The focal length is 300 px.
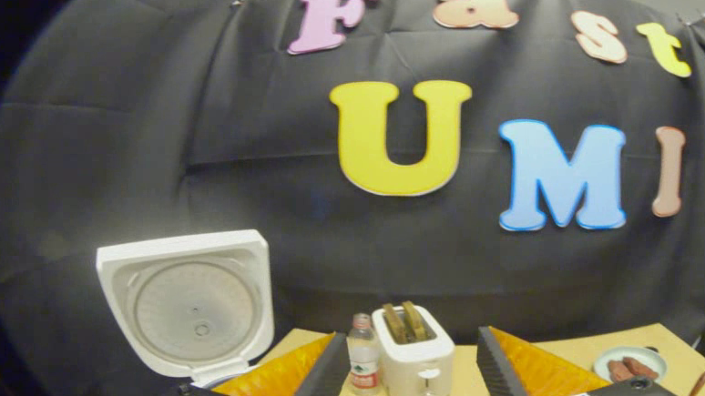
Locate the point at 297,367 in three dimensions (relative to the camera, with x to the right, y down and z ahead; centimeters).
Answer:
(-2.8, 8.2, 10.6)

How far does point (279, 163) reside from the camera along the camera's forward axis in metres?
0.801

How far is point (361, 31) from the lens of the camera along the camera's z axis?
0.724 meters

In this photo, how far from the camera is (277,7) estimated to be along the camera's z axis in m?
0.795

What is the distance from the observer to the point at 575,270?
0.599m

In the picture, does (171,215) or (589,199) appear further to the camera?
(171,215)

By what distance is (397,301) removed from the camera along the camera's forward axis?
747 millimetres

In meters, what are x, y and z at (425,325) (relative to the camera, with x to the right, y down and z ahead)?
(0.152, 0.321, 0.570)

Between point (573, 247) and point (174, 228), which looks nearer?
point (573, 247)

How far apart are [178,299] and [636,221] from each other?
1.072m

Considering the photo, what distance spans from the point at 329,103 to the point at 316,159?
0.584 ft

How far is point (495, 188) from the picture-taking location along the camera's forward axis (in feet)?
2.151

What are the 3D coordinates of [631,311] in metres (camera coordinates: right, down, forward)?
(0.876, 0.420, 0.534)

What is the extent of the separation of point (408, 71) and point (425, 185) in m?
0.351

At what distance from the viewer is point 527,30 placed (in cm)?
58.9

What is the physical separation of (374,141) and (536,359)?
0.685 m

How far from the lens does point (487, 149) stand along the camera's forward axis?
0.654 m

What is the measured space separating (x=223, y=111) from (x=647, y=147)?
4.341 ft

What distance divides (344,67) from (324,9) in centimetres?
29.2

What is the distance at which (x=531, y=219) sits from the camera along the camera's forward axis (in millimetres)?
633

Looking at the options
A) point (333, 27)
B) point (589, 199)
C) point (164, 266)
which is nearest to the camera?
point (164, 266)

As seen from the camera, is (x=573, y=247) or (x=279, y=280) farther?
(x=279, y=280)

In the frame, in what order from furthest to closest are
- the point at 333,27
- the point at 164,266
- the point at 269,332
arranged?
the point at 333,27 → the point at 269,332 → the point at 164,266
